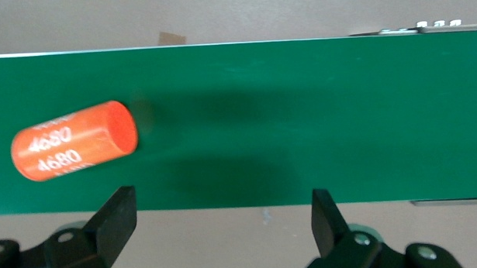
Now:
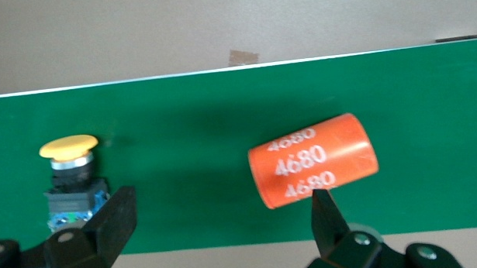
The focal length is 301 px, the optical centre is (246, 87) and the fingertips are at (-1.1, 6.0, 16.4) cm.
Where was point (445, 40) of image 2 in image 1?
[357, 35]
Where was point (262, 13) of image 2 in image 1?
out of view
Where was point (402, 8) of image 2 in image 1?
[320, 3]
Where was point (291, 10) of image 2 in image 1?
out of view
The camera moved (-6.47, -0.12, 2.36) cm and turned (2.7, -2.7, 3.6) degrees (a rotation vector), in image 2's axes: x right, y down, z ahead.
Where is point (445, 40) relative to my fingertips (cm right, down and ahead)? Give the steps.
Match in image 1: (357, 35)
Lens distortion: small
Corrected for the turn = (357, 35) rotated by (-2.7, 2.7, -3.6) degrees = (369, 41)
Parallax in x = 369 - 445 = -76 px
Pixels from centre = 369 - 246 = 123 px
Depth = (focal length * move right - pixels from centre * move ahead) / parallax = (301 * (-6.47) - 123 * 2.36) / (-76) = (-1947.47 - 290.28) / (-76) = -2237.75 / (-76) = 29.4 cm
Right of the camera ≈ 19.7 cm
Down from the camera ≈ -4.6 cm
From the fingertips = (right, down, depth) - fingertips = (19.7, -4.6, 29.4) - (-1.1, 6.0, 16.4) = (20.8, -10.6, 13.0) cm
If I closed now, would that point be between the fingertips? no
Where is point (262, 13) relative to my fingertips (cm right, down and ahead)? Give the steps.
Match in image 1: out of view, so can't triangulate
Depth ≈ 29.9 cm
Right of the camera = (x - centre x) * depth / focal length = (262 - 246) * 29.9 / 301 = 1.6 cm
Down from the camera = (y - centre y) * depth / focal length = (13 - 87) * 29.9 / 301 = -7.4 cm
From the fingertips = (right, down, depth) - fingertips = (1.6, -7.4, 29.9) - (-1.1, 6.0, 16.4) = (2.7, -13.4, 13.5) cm
If I closed now, would that point be between the fingertips? no
